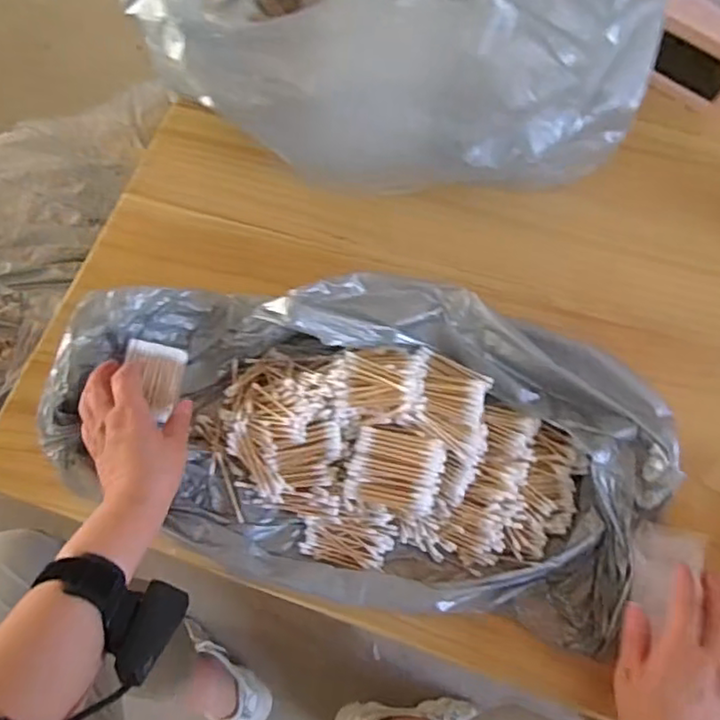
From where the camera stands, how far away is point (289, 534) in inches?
21.63

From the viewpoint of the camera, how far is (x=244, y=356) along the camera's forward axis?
608 millimetres

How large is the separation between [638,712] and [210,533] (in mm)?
371

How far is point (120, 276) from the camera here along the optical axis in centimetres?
70.1

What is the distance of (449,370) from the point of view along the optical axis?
22.74 inches

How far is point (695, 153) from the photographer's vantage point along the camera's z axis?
757 mm

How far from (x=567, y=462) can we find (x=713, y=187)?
378mm

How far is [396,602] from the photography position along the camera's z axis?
0.522m

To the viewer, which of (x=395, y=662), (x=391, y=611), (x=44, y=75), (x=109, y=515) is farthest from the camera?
(x=44, y=75)

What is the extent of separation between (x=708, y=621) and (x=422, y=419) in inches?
10.76

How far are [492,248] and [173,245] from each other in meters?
0.355

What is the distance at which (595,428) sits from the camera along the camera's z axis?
1.823ft

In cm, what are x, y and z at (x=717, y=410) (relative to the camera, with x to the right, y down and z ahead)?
(35.5, 5.5, 64.7)

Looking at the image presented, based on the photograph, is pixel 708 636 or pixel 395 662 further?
pixel 395 662

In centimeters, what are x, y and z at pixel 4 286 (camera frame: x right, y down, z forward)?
(-59.1, -11.6, 102.1)

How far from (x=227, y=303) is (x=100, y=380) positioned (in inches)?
5.97

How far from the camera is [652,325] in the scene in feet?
2.283

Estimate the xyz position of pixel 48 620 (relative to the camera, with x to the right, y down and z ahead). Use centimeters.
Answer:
(-20.7, 17.3, 38.2)

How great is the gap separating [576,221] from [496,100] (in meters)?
0.274

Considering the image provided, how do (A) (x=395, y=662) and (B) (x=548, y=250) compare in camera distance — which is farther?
(A) (x=395, y=662)

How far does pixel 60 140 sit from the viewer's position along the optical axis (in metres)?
1.185

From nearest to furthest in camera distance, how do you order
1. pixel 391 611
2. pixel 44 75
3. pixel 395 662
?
pixel 391 611
pixel 395 662
pixel 44 75
